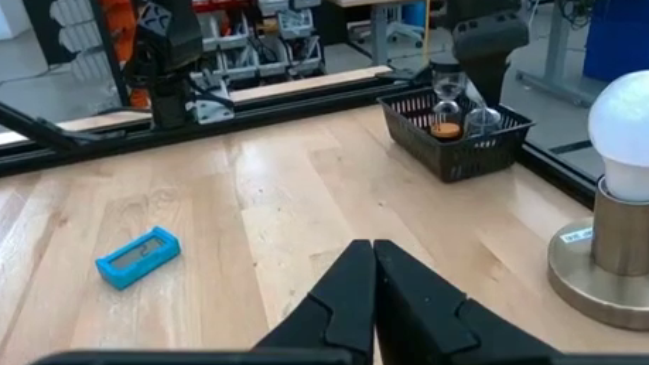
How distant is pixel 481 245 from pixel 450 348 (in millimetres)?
350

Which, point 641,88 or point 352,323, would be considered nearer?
point 352,323

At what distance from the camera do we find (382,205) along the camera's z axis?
0.453 m

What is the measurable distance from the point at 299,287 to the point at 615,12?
319.5 cm

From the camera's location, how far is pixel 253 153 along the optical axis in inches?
23.00

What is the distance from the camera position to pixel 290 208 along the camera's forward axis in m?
0.463

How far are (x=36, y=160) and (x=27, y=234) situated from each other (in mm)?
166

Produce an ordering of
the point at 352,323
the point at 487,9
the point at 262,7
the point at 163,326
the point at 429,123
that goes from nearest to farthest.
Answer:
the point at 352,323 < the point at 163,326 < the point at 487,9 < the point at 429,123 < the point at 262,7

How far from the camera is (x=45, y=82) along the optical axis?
141.24 inches

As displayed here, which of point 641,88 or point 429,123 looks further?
point 429,123

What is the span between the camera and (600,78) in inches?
117.96

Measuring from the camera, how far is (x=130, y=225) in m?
0.463

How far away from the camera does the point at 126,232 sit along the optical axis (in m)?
0.451

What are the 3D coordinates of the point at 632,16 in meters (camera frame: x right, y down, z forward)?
(1.824, -0.983, 2.673)

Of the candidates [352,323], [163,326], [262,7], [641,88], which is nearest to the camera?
[352,323]

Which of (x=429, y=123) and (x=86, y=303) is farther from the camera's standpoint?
(x=429, y=123)

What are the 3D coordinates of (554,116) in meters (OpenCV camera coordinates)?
(1.312, -0.374, 2.590)

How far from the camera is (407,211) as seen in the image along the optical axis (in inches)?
17.31

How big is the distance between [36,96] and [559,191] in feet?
12.226

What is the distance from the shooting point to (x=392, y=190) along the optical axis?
0.475 meters

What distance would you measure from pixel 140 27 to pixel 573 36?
3.669 metres

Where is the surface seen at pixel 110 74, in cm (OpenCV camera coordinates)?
(-115.4, -58.5, 246.6)

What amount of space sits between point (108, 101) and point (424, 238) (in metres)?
2.690
